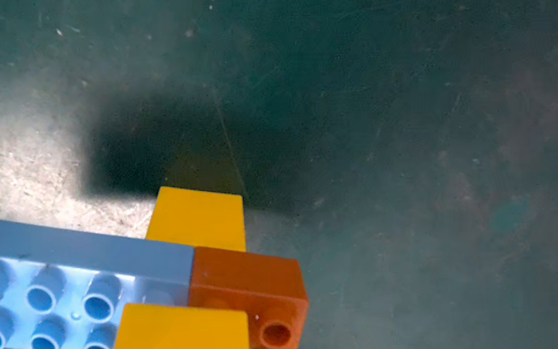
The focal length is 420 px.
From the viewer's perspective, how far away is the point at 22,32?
5.29 inches

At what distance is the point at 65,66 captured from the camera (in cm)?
14.0

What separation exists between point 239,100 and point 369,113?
0.145ft

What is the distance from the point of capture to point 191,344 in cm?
8.6

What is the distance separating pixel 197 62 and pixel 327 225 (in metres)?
0.076

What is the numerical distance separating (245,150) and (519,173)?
9.5 centimetres

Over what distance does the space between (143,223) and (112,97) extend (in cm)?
4.8

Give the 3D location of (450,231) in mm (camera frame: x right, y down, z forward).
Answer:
(61, 21, 183)

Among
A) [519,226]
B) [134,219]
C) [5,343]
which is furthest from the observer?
[519,226]

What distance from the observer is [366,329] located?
19.5 centimetres

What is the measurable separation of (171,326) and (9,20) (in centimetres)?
11.7

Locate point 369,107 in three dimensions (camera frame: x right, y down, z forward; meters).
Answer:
(0.028, -0.020, 0.162)

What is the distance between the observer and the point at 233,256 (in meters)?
0.115

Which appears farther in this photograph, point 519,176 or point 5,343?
point 519,176

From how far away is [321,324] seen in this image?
191mm

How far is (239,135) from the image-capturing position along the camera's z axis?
0.158 metres

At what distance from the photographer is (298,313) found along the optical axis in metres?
0.106

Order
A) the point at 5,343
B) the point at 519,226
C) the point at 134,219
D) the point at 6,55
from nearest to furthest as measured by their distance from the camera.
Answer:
1. the point at 5,343
2. the point at 6,55
3. the point at 134,219
4. the point at 519,226

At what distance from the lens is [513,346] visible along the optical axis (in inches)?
8.09

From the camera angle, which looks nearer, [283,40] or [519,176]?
[283,40]

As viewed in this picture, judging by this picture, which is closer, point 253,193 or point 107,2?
point 107,2

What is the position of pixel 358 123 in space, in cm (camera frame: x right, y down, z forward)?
(2.5, -1.6, 16.3)
